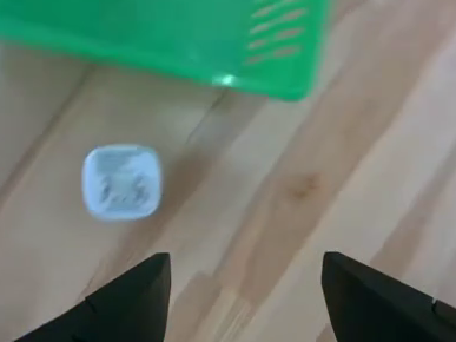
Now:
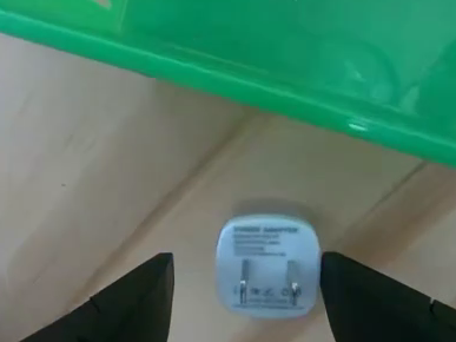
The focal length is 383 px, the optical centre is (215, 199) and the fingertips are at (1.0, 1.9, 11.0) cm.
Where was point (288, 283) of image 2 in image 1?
[138, 191]
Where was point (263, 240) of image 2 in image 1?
[118, 163]
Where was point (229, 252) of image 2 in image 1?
[94, 174]
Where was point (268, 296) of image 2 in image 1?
[125, 202]
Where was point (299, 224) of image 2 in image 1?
[141, 150]
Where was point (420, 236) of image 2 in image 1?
[225, 152]
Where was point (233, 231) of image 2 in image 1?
[96, 157]
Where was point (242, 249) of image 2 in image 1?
[103, 170]
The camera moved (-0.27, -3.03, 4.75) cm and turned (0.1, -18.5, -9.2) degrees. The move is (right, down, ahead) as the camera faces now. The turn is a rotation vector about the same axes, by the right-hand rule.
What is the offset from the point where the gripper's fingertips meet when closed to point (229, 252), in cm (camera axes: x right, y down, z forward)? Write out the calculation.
In image 1: (94, 174)
Lens distortion: small
Corrected for the turn = (94, 174) rotated by (-0.1, 18.5, 9.2) degrees = (226, 167)
Disparity in y = 167 - 252 = -85 px
Pixels from centre = 167 - 199 = -32 px
Depth = (focal length * move down - pixels from centre * move ahead) / disparity = (383 * (-3.03) - (-32) * 4.75) / (-85) = (-1160.49 - (-152)) / (-85) = -1008.49 / (-85) = 11.9 cm
Right of the camera = (x - centre x) * depth / focal length = (229 - 215) * 11.9 / 383 = 0.4 cm
Down from the camera = (y - centre y) * depth / focal length = (252 - 199) * 11.9 / 383 = 1.6 cm
Offset = (right, down, depth) - fingertips = (0.4, 1.6, 11.9) - (1.0, 1.9, 11.0) = (-0.6, -0.3, 0.9) cm
Between the fingers? maybe
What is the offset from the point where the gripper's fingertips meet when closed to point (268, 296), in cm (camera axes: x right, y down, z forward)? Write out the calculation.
In image 1: (125, 202)
Lens distortion: small
Corrected for the turn = (125, 202) rotated by (-0.1, 18.5, 9.2) degrees = (250, 198)
Disparity in y = 198 - 296 = -98 px
Pixels from centre = 198 - 199 = -1 px
Depth = (focal length * move down - pixels from centre * move ahead) / disparity = (383 * (-3.03) - (-1) * 4.75) / (-98) = (-1160.49 - (-4.75)) / (-98) = -1155.74 / (-98) = 11.8 cm
Right of the camera = (x - centre x) * depth / focal length = (268 - 215) * 11.8 / 383 = 1.6 cm
Down from the camera = (y - centre y) * depth / focal length = (296 - 199) * 11.8 / 383 = 3.0 cm
Offset = (right, down, depth) - fingertips = (1.6, 3.0, 11.8) - (1.0, 1.9, 11.0) = (0.6, 1.1, 0.8) cm
Between the fingers? maybe
